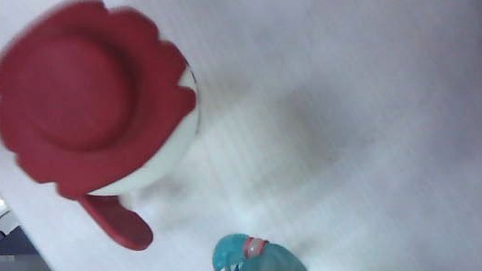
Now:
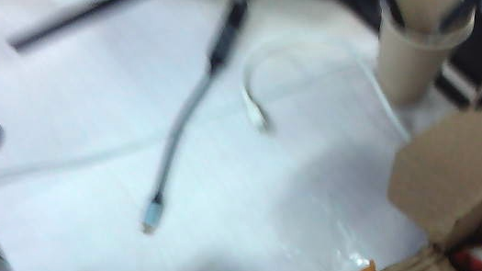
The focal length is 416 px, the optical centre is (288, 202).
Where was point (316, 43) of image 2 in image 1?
out of view
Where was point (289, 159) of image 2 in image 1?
out of view
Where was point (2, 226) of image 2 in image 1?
out of view
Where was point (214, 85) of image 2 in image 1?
out of view
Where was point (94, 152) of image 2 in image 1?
out of view
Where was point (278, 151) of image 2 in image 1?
out of view
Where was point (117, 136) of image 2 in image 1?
out of view
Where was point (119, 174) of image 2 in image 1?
out of view
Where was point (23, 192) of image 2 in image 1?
out of view
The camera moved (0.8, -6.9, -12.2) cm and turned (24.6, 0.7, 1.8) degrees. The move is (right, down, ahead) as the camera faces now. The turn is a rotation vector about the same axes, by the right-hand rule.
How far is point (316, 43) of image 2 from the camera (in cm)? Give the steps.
In image 1: out of view, so can't triangulate
Depth ≈ 45.3 cm
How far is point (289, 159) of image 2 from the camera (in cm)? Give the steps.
In image 1: out of view, so can't triangulate
Depth ≈ 39.3 cm
